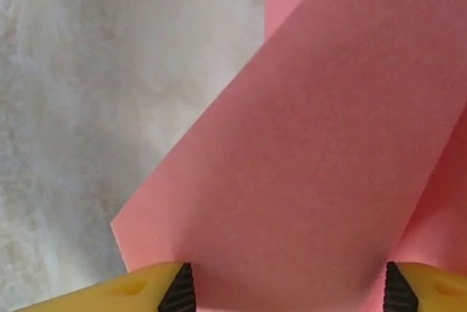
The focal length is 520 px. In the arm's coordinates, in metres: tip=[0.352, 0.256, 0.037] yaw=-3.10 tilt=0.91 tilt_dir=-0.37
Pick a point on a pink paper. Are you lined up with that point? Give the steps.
Pink paper: pixel (288, 192)
Going straight down, the gripper lands at: (290, 287)
Offset right in the image ≈ 0.002 m
Offset up in the image ≈ 0.019 m
Image right, in the arm's axes = (cos(yaw), sin(yaw)) = (cos(-3.10), sin(-3.10)) = (-0.999, -0.042)
Image up, in the arm's axes = (-sin(yaw), cos(yaw)) = (0.042, -0.999)
Move = offset right × image right + offset up × image up = 0.002 × (-0.999, -0.042) + 0.019 × (0.042, -0.999) = (-0.001, -0.019) m
Target = tip + move = (0.352, 0.256) + (-0.001, -0.019) = (0.351, 0.237) m
Distance to move = √((-0.001)² + (-0.019)²) = 0.019 m
Lined up (within 0.02 m)? 0.019 < 0.02, so yes
